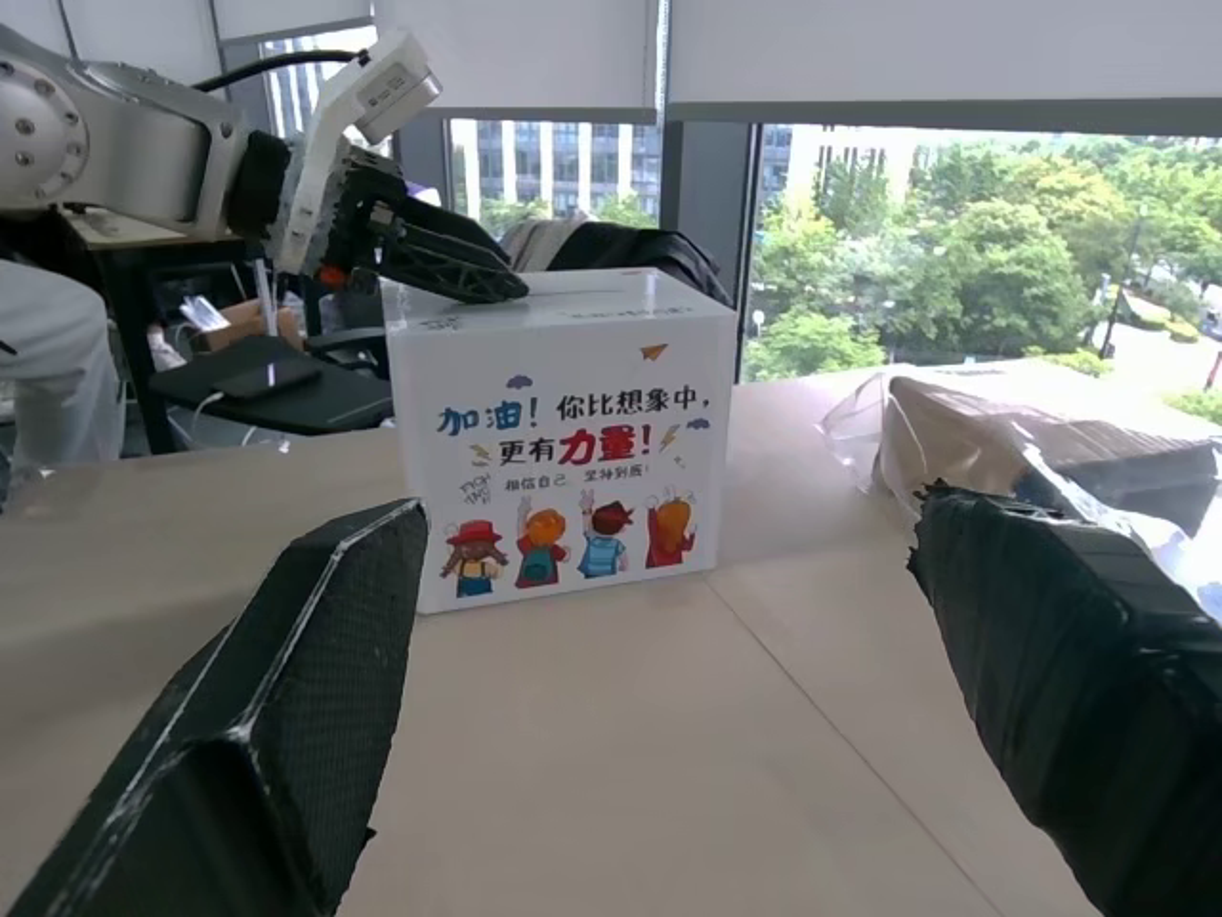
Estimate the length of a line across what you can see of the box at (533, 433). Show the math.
True size ≈ 15.2 cm
Endpoints: (404, 448), (726, 412)
Size in the image = √((726 − 404)² + (448 − 412)²) = 324 px
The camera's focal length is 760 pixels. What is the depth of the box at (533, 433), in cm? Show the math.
Depth = focal length × true size ÷ size in the image = 760 × 15.2 ÷ 324 = 35.7 cm
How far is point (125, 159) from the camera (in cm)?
31.0
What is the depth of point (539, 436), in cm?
34.9
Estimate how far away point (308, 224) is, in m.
0.325
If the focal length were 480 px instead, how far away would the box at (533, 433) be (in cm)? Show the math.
Depth = focal length × true size ÷ size in the image = 480 × 15.2 ÷ 324 = 22.5 cm
